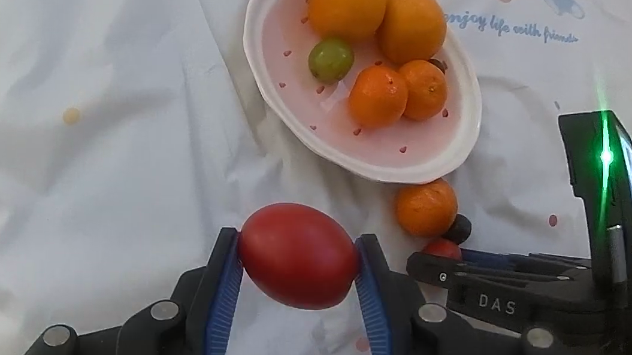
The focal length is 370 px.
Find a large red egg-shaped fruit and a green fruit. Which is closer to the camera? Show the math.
Large red egg-shaped fruit: at (298, 255), depth ≈ 10.3 cm
Green fruit: at (329, 59), depth ≈ 24.9 cm
Compare the depths: 10.3 < 24.9
Closer: large red egg-shaped fruit
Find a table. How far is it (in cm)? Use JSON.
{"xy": [67, 125], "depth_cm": 18.2}
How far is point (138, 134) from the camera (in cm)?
19.9
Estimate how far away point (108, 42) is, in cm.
20.7
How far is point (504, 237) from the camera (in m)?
0.253
